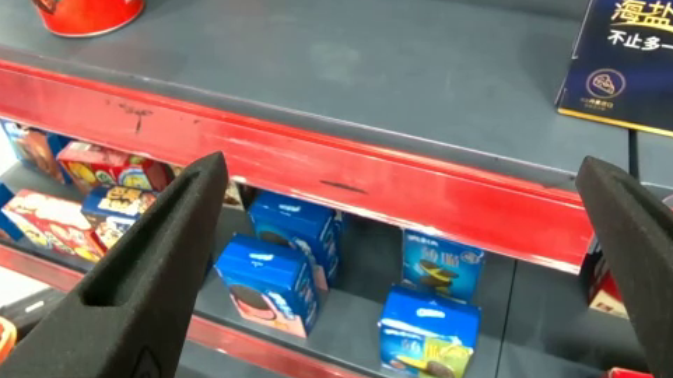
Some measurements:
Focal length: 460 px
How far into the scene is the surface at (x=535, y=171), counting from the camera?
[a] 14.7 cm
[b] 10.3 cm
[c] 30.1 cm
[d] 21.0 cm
d
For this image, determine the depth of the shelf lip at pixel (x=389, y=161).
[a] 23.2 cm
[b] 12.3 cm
a
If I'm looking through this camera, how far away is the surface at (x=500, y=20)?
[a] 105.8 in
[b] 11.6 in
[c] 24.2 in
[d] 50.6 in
b
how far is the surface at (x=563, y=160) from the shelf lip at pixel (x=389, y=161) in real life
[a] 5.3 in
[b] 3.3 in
b
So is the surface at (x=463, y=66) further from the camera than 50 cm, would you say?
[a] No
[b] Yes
a
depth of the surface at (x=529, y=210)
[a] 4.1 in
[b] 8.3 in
b
